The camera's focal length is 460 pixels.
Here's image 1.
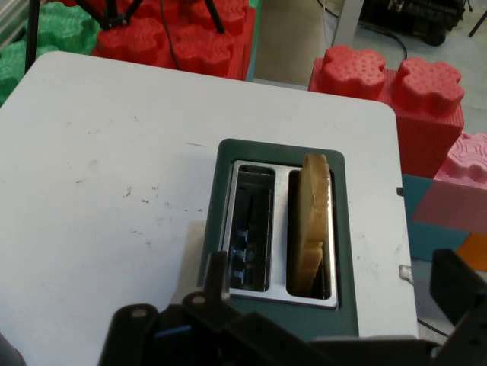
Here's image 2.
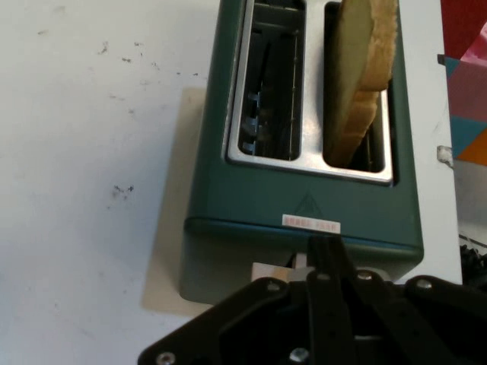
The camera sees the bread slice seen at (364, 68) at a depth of 9.4 inches.
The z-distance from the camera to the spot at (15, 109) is 17.1 inches.
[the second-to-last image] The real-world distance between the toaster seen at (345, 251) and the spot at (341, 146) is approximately 13.0 inches.
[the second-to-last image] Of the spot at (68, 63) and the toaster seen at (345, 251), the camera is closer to the toaster seen at (345, 251).
